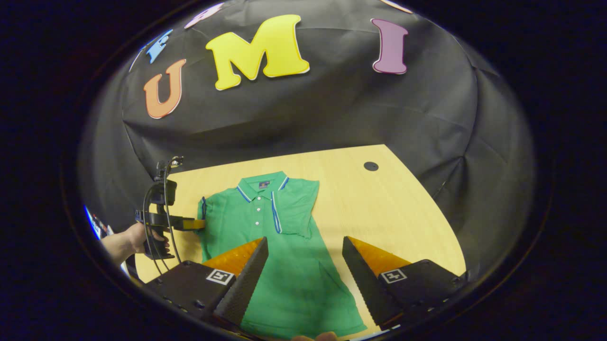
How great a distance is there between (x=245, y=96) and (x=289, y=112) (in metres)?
0.176

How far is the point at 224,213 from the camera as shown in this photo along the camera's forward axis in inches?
15.23

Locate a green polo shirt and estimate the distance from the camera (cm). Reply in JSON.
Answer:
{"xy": [284, 246], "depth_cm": 29.5}

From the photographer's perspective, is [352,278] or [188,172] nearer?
[352,278]

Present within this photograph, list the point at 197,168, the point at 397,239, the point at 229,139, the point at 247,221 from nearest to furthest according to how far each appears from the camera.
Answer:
the point at 397,239
the point at 247,221
the point at 229,139
the point at 197,168

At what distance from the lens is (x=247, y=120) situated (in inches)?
20.31

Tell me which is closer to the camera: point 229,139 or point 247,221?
point 247,221

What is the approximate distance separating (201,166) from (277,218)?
59.0 centimetres

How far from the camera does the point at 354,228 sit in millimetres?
325

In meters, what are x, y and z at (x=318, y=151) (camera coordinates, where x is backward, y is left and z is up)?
(-0.626, -0.059, 0.107)

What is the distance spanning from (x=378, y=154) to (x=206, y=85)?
75.7 cm

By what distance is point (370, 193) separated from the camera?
41.0cm

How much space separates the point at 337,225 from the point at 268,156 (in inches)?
17.80

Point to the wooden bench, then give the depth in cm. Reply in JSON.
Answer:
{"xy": [379, 208], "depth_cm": 36.3}

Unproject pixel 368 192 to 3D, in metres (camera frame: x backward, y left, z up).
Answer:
(-0.418, -0.189, -0.059)

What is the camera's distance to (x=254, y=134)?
56.6 cm

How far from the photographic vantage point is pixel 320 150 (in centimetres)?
63.6

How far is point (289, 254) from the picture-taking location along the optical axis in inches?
11.02

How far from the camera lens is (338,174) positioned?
49.7 cm
